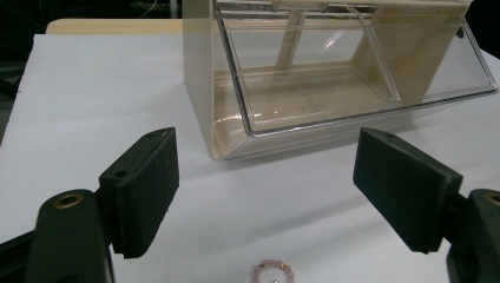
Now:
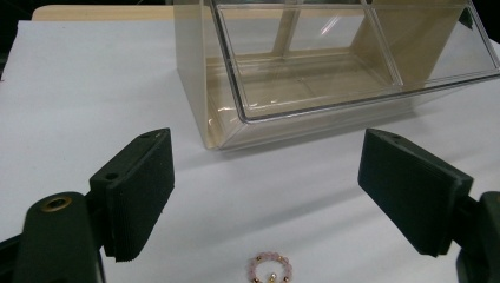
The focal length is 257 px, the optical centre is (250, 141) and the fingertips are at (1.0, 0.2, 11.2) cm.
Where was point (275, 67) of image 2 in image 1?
[278, 80]
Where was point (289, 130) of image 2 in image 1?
[292, 141]
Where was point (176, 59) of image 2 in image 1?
[183, 72]
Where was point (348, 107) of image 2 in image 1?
[349, 121]
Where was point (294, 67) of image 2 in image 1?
[296, 80]
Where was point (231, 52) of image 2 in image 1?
[238, 66]
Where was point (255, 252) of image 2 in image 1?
[259, 259]
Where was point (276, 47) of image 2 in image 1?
[280, 61]
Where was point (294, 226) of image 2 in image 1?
[296, 235]
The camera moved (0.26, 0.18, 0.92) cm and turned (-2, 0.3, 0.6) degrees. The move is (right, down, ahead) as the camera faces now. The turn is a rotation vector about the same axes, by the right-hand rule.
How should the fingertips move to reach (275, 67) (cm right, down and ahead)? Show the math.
Same point in image 1: (278, 80)
Lens distortion: small
Without the rotation = (278, 80) rotated by (2, -0.3, -0.6) degrees = (276, 70)
Shift in y = 70 − 67 = 3 px, too small to triangulate
Depth ≈ 32.1 cm
Right of the camera = (x − centre x) × depth ÷ focal length = (275 − 250) × 32.1 ÷ 257 = 3.1 cm
Down from the camera = (y − centre y) × depth ÷ focal length = (67 − 141) × 32.1 ÷ 257 = -9.2 cm
From the fingertips = (right, down, depth) − fingertips = (3.1, -9.2, 32.1) − (1.0, 0.2, 11.2) = (2.1, -9.4, 20.9) cm
Between the fingers? no
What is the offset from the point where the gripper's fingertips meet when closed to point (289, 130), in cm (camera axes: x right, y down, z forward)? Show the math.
Same point in image 1: (292, 141)
Lens distortion: small
Without the rotation = (292, 141) rotated by (2, -0.3, -0.6) degrees = (291, 132)
Shift in x = 291 − 289 = 2 px, too small to triangulate
Depth ≈ 24.0 cm
Right of the camera = (x − centre x) × depth ÷ focal length = (289 − 250) × 24.0 ÷ 257 = 3.6 cm
Down from the camera = (y − centre y) × depth ÷ focal length = (130 − 141) × 24.0 ÷ 257 = -1.0 cm
From the fingertips = (right, down, depth) − fingertips = (3.6, -1.0, 24.0) − (1.0, 0.2, 11.2) = (2.6, -1.2, 12.8) cm
Between the fingers? no
